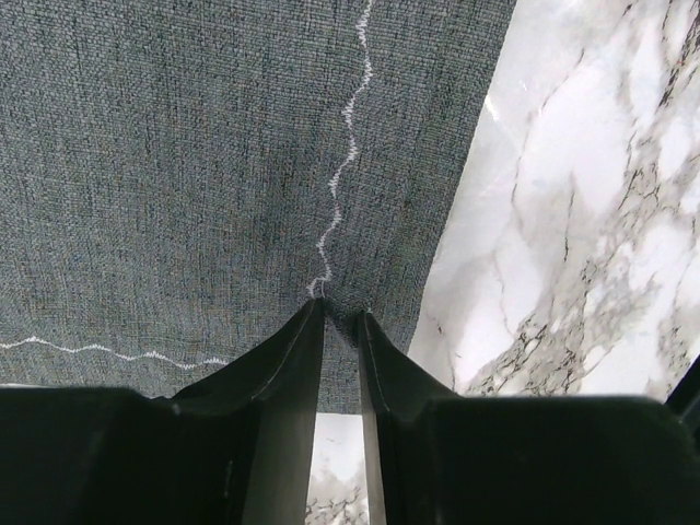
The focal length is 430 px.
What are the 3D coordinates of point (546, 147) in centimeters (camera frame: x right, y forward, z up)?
(6.0, 13.3, 3.8)

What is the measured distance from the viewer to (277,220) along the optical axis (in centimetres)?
14.3

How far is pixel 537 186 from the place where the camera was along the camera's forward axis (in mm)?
139

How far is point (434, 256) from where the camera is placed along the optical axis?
0.151m

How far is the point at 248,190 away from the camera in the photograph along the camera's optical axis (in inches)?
5.37

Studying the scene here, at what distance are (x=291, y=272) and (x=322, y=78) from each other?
0.215 ft

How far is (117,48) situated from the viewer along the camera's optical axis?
0.117m

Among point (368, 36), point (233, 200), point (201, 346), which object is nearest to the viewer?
point (368, 36)

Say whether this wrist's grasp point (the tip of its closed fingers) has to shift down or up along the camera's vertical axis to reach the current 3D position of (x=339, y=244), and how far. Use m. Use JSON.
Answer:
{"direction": "up", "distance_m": 0.027}

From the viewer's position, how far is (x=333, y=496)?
219 millimetres

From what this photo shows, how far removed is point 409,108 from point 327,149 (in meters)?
0.027

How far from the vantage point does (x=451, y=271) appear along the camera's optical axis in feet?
0.507

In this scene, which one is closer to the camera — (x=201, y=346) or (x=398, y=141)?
(x=398, y=141)

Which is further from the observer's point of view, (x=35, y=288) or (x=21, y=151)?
(x=35, y=288)

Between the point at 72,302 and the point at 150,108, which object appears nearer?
the point at 150,108

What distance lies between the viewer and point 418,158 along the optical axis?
13.4 cm

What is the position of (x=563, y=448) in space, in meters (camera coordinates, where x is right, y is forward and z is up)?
(0.016, 0.032, -0.014)

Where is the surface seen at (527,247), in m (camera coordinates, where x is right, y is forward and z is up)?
(0.062, 0.150, 0.007)

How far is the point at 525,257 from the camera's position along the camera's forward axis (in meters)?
0.152

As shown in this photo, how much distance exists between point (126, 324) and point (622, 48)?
0.617ft

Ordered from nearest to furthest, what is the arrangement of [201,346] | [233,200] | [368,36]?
[368,36] → [233,200] → [201,346]

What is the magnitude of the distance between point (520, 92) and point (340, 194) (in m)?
0.061

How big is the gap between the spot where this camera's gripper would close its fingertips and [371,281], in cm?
2.0

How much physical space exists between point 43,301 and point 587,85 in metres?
0.198

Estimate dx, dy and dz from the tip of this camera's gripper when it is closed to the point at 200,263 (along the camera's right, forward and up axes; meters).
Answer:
(-0.047, 0.000, 0.020)

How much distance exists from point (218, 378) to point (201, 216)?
7.1 centimetres

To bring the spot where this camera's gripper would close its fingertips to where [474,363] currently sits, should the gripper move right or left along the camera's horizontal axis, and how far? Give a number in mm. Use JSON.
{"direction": "right", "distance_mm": 56}
